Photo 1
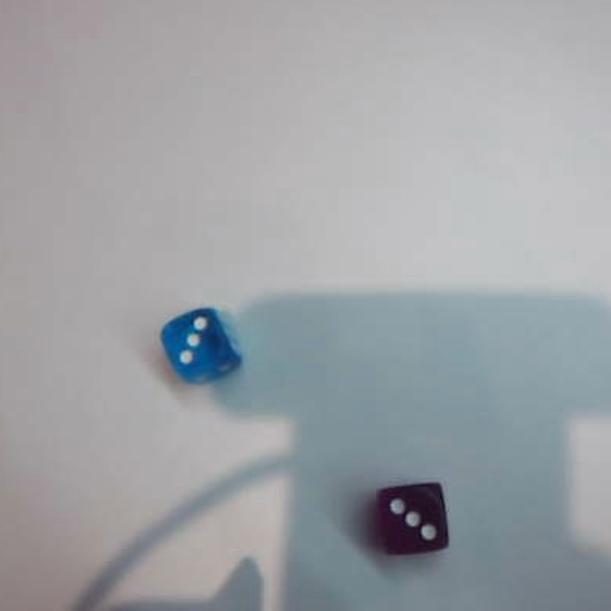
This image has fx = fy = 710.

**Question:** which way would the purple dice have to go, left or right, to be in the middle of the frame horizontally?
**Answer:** left

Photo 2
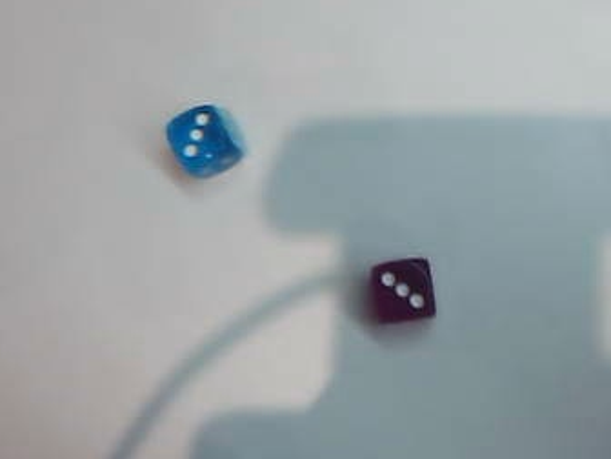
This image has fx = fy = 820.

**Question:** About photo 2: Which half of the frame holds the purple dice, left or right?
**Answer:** right

